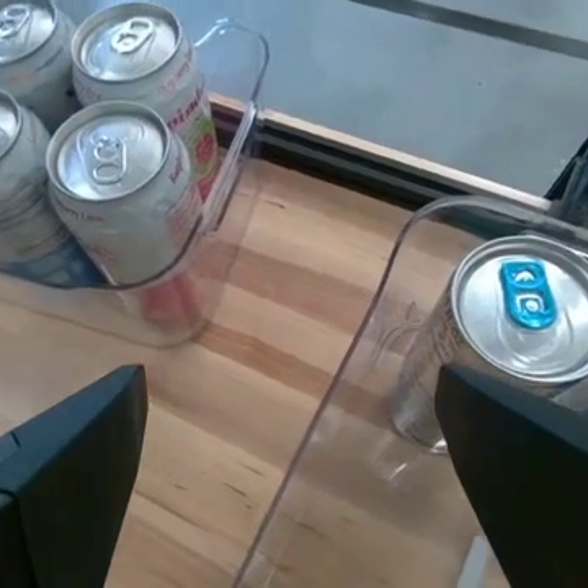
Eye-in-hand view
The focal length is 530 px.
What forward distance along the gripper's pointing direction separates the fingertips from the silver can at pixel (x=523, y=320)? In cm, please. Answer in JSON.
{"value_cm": 6.0}
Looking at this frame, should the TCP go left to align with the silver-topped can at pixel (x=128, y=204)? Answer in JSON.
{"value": true}
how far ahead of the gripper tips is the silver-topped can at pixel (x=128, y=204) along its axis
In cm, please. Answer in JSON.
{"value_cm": 12.3}
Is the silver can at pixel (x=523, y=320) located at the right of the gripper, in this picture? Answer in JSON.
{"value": true}
